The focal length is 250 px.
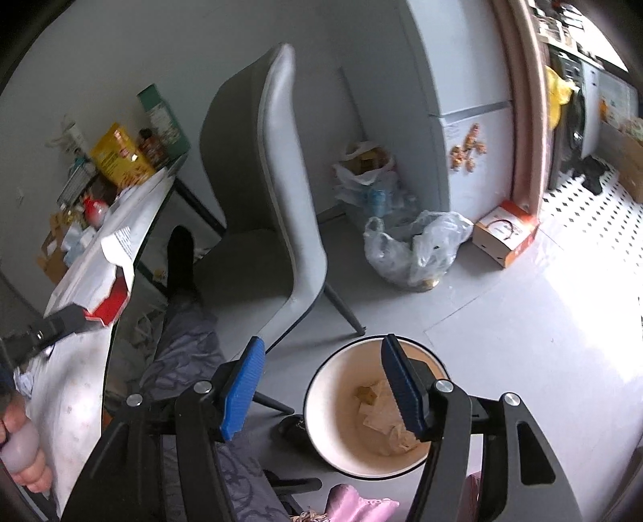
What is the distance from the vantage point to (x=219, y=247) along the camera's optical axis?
73.0 cm

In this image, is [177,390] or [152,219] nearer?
[177,390]

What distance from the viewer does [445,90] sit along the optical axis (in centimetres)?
48.1

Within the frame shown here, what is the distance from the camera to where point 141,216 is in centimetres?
35.5

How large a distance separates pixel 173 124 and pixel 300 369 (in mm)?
1071

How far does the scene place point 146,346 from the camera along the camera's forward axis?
1138 millimetres

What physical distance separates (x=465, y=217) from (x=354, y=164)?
0.510m

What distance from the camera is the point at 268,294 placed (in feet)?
1.715

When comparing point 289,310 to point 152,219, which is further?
point 289,310

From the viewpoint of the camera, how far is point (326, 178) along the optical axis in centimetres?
114.7

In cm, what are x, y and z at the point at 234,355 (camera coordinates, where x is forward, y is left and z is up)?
(45.1, 17.3, -15.9)

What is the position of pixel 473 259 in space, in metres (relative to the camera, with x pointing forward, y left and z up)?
(0.881, -0.625, 0.065)

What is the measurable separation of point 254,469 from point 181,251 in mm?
592

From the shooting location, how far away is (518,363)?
573 millimetres

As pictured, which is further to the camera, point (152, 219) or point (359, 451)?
point (359, 451)

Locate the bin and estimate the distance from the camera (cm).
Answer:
(374, 410), 51.4 cm

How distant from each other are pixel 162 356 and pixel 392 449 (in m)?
0.502

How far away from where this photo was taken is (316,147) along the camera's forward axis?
1029 mm
